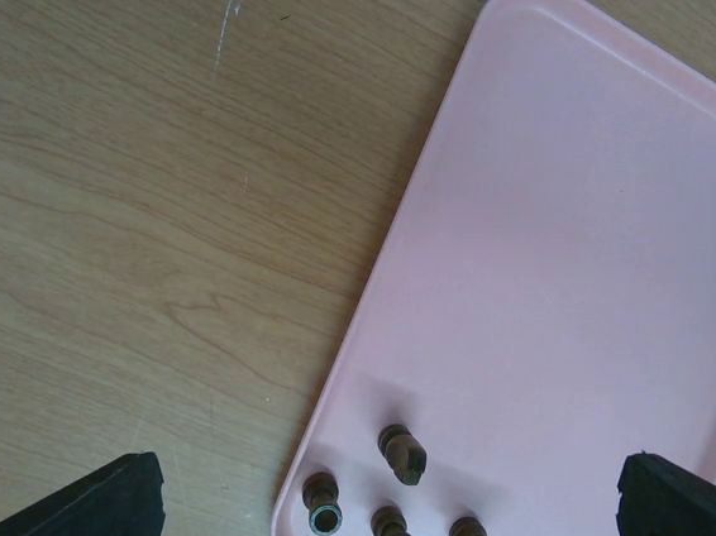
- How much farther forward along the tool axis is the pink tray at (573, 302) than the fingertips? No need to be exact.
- 6 inches forward.
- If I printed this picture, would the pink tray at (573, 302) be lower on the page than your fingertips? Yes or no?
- No.
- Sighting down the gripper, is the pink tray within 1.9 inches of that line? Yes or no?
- No
